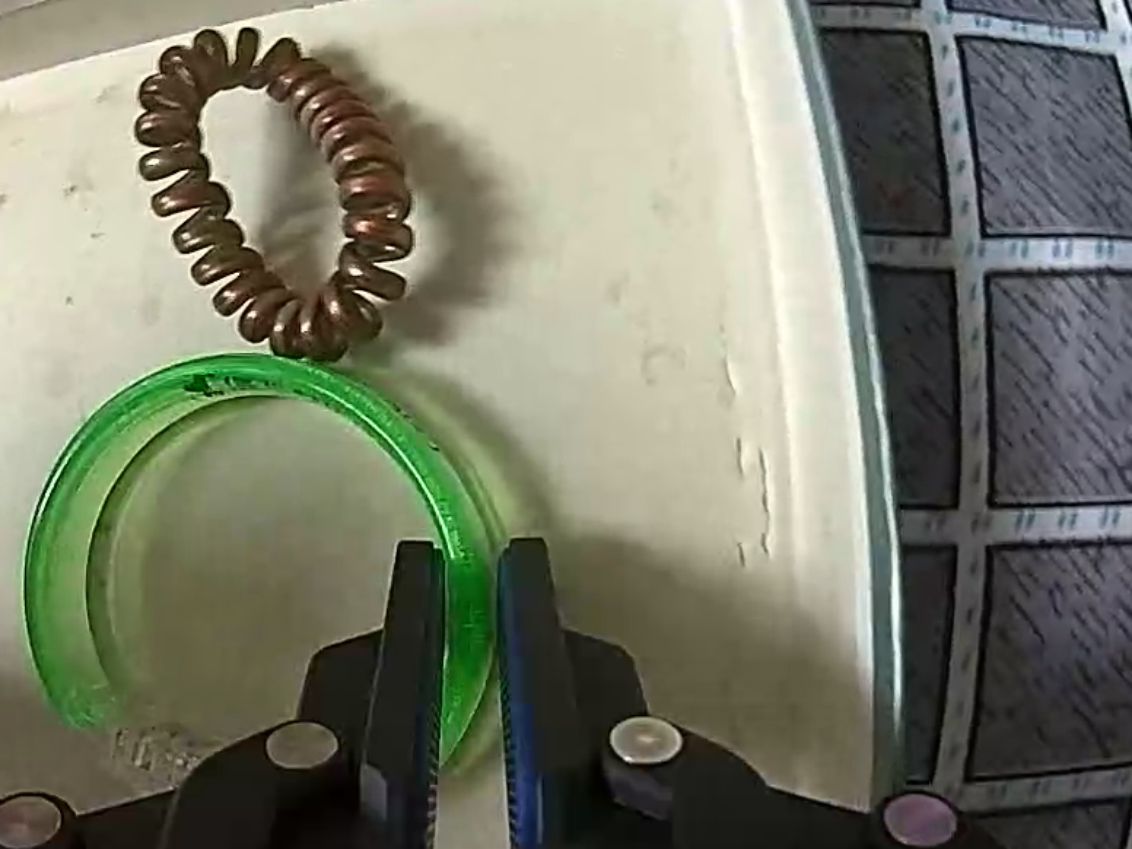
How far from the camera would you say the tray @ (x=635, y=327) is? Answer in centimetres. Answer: 13.5 cm
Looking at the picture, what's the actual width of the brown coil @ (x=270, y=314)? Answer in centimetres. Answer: 3.8 cm
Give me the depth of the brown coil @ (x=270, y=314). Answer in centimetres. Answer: 13.6 cm
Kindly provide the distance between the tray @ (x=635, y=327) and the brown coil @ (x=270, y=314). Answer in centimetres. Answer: 5.6 cm
